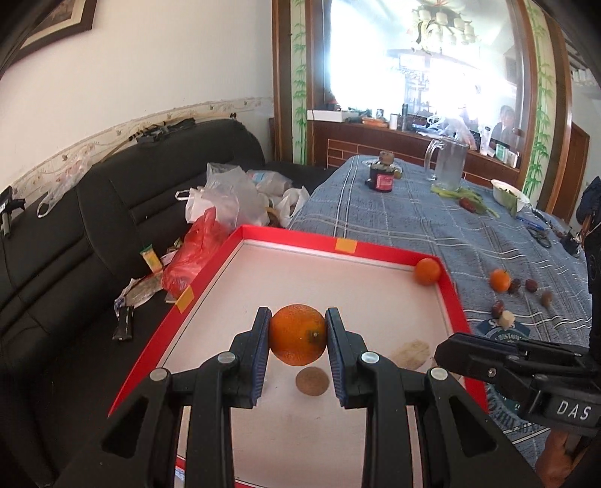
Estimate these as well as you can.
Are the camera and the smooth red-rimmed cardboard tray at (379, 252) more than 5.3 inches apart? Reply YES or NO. YES
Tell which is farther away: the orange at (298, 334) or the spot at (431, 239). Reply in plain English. My answer is the spot at (431, 239).
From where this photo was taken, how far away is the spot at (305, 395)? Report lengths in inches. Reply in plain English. The spot at (305, 395) sits about 5.8 inches away.
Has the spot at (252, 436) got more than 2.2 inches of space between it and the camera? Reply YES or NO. YES
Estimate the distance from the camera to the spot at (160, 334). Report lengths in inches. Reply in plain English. About 6.0 inches.
